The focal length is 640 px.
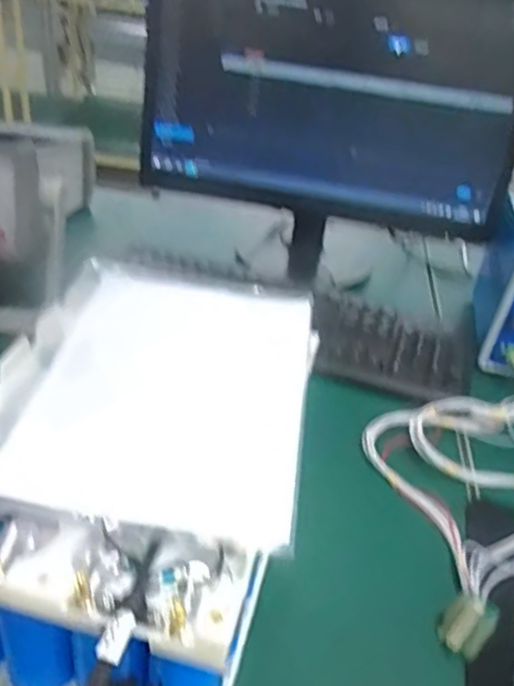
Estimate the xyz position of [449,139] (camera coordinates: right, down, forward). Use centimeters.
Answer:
(21.5, -22.8, 73.5)

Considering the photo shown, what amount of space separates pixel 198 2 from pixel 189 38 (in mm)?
36

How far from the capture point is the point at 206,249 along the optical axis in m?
0.90

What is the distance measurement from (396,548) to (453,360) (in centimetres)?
24.2

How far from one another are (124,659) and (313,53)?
65.0 cm

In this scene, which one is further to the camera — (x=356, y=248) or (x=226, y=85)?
(x=356, y=248)

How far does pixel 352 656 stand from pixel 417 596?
0.230 ft

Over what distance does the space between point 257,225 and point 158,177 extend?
162 mm

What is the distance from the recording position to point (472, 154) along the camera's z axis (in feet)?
2.41

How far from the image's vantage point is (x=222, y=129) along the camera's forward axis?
0.77 meters

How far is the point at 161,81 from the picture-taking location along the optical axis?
75.9cm

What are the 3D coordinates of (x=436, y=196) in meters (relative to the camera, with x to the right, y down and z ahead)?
(0.209, -0.170, 0.761)

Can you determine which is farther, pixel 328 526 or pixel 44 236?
pixel 44 236

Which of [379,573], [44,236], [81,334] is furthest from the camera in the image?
[44,236]

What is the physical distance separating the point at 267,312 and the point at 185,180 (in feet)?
1.31

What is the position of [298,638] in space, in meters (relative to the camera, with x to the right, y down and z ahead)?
(0.029, 0.203, 0.434)

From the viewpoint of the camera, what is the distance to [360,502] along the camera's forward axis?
20.51 inches

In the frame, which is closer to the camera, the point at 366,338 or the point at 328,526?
the point at 328,526

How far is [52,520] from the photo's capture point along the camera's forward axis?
0.30m

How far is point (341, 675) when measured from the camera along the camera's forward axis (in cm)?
42.0

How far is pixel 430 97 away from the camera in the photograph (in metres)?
0.72

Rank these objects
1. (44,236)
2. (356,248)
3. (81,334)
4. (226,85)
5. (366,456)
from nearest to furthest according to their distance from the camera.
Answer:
(81,334), (366,456), (44,236), (226,85), (356,248)

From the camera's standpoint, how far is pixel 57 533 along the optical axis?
295 millimetres
